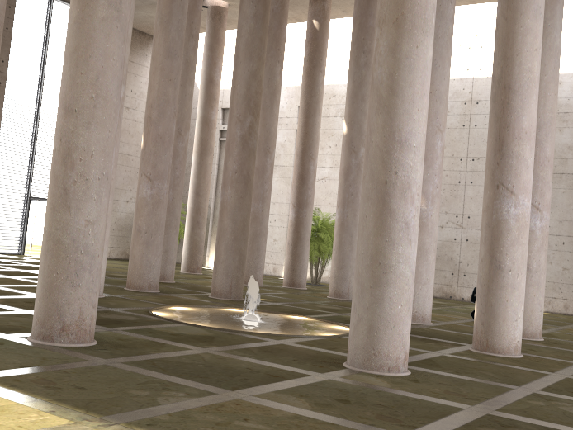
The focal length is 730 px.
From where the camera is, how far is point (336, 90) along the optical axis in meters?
30.4

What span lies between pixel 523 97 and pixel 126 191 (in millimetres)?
23215

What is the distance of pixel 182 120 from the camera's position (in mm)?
21816

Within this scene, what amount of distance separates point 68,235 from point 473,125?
20784 millimetres

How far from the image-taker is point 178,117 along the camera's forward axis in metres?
21.8

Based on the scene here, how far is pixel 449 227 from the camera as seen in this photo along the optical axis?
2741cm

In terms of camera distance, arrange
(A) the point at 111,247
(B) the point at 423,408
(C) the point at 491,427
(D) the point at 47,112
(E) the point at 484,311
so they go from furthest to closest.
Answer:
(A) the point at 111,247 > (D) the point at 47,112 > (E) the point at 484,311 > (B) the point at 423,408 > (C) the point at 491,427

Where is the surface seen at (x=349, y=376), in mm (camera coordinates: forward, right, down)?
(9101, 767, 1974)

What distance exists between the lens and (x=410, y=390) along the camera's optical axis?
861 cm

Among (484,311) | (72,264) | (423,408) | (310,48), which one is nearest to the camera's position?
(423,408)

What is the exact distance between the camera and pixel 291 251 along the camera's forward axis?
81.7ft

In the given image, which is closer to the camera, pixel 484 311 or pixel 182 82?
pixel 484 311

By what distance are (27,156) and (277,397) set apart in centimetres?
2371

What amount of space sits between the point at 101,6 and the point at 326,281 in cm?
2174

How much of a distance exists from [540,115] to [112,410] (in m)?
12.5

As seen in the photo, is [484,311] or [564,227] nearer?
[484,311]

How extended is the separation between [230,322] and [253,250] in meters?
10.5

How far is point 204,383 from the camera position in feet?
25.5

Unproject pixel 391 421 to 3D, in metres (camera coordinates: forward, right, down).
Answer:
(6.98, 0.98, 1.92)

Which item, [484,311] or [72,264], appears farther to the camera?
[484,311]

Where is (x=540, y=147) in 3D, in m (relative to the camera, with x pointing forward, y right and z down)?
(15.91, 5.42, -1.46)

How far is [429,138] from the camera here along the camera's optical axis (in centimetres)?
1691

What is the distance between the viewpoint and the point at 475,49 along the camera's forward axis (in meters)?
27.4
